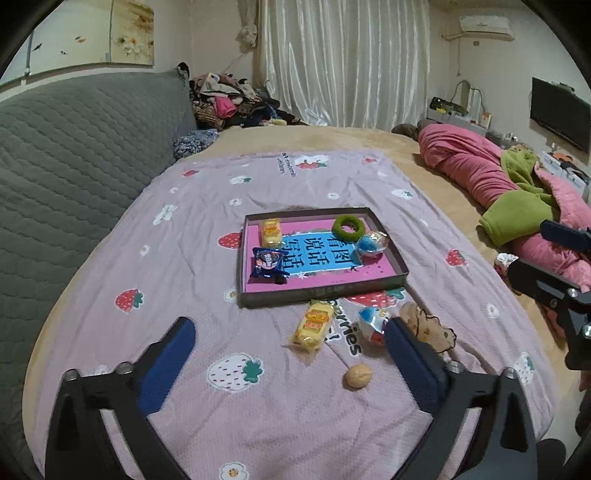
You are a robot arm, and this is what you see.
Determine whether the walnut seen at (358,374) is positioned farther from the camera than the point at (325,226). no
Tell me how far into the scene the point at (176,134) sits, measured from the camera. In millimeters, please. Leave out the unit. 1098
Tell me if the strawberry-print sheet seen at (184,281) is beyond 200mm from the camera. yes
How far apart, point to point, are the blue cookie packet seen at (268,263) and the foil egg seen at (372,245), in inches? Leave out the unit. 7.8
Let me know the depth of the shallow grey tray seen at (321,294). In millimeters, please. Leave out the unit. 377
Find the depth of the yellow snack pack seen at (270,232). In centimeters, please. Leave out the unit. 47.3
